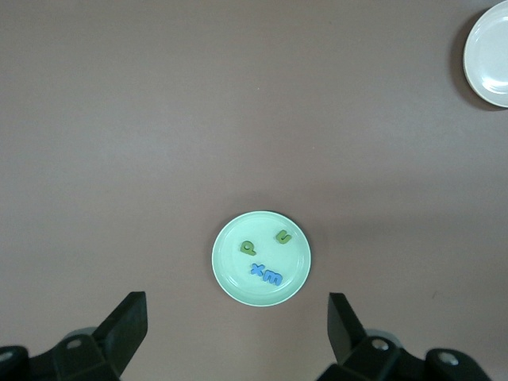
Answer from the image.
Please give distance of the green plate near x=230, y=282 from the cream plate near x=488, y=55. Somewhere around 0.678 m.
